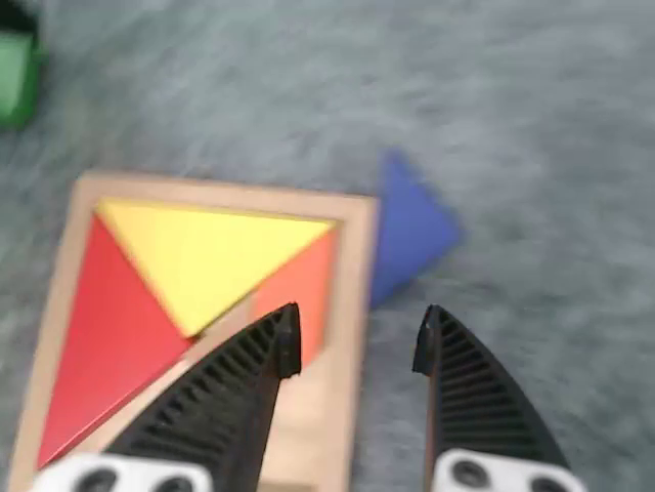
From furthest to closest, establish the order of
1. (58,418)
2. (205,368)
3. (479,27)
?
(479,27)
(58,418)
(205,368)

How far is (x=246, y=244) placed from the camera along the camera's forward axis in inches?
7.19

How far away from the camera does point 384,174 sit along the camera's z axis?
7.40 inches

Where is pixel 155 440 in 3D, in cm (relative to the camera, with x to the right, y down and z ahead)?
(-2.9, 3.4, 8.0)

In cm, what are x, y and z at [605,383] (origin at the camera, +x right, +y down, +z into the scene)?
(10.6, 5.3, 17.4)

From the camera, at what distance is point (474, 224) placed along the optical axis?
189 millimetres

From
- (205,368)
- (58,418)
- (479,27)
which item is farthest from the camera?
(479,27)

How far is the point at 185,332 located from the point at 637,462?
0.17m

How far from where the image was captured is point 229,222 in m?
0.18

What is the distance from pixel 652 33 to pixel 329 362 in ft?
0.66

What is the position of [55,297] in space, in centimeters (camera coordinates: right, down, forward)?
(-10.5, 2.3, 18.4)

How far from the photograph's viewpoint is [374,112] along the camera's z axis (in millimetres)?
201

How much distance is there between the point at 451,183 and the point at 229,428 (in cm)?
14.1

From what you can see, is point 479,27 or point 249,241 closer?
point 249,241

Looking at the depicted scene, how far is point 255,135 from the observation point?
202 mm

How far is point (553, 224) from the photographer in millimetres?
187

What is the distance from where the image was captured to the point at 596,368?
17.5 cm

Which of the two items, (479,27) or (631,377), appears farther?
(479,27)

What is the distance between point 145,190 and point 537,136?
164 millimetres

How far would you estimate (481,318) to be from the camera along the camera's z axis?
0.595ft

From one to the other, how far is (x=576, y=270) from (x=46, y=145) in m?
0.23

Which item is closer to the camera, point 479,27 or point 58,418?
point 58,418
